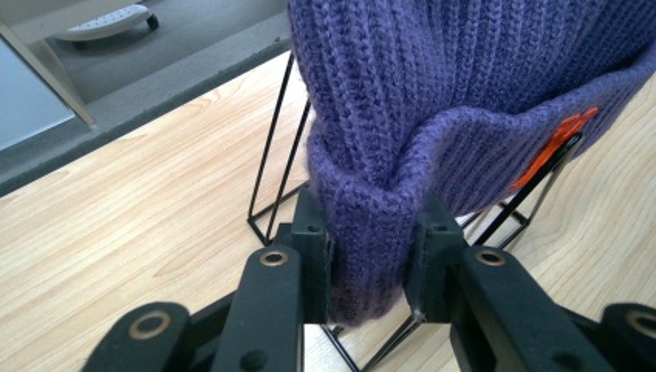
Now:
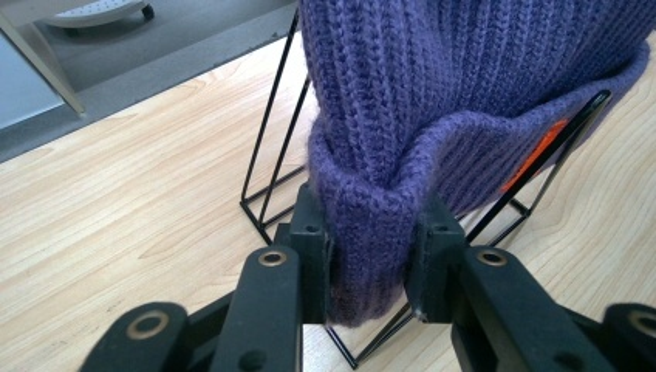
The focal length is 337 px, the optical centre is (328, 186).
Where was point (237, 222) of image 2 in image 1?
[245, 239]
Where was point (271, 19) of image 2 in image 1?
[273, 24]
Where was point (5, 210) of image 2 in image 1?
[27, 232]
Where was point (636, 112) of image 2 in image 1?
[636, 116]
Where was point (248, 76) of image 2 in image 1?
[252, 92]
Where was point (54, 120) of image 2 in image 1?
[66, 132]
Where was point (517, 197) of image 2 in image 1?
[518, 207]
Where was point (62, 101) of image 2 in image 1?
[73, 114]
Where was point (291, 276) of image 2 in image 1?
on the gripper
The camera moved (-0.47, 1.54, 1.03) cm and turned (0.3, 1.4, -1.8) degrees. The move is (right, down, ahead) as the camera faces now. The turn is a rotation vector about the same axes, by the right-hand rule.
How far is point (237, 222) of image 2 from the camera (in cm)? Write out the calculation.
In image 1: (245, 239)
Lens distortion: small
Without the rotation = (245, 239) rotated by (-0.3, -1.4, 1.8) degrees = (234, 238)
Parallax in y = 238 - 222 = 16 px
Pixels from centre = 238 - 186 = 52 px
Depth = (focal length * move down - pixels from centre * move ahead) / parallax = (337 * 1.54 - 52 * 1.03) / 16 = (518.98 - 53.56) / 16 = 465.42 / 16 = 29.1 cm
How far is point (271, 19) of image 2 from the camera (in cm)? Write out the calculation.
In image 1: (273, 24)
Lens distortion: small
Without the rotation = (273, 24) rotated by (-0.3, -1.4, 1.8) degrees = (270, 24)
Parallax in y = 24 - 19 = 5 px, too small to triangulate
Depth ~ 151.7 cm
